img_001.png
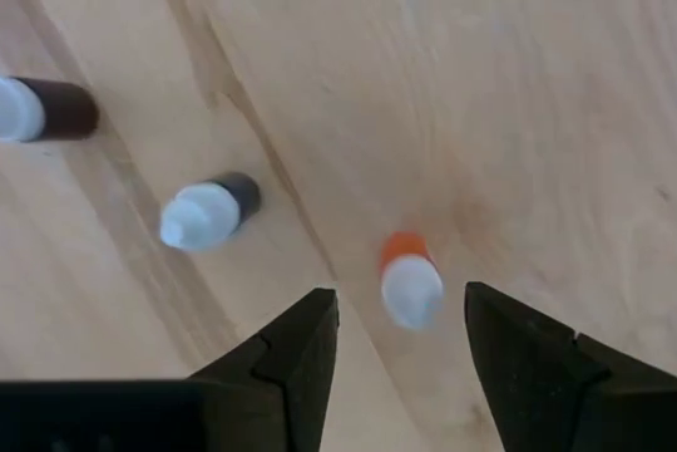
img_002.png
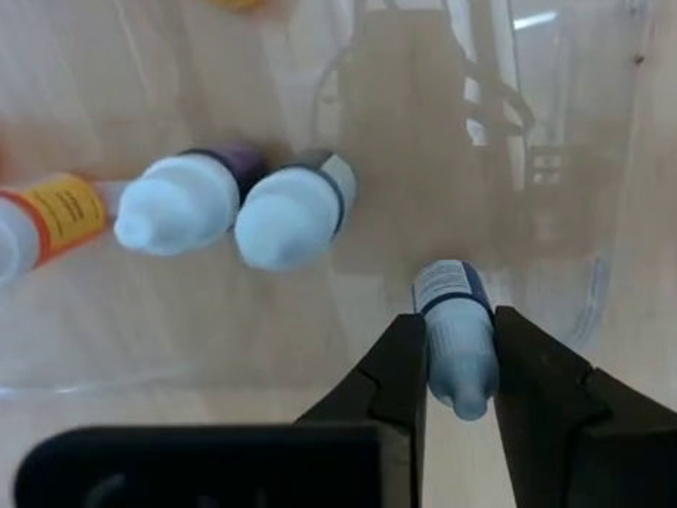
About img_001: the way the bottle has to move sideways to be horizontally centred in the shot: right.
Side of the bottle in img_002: right.
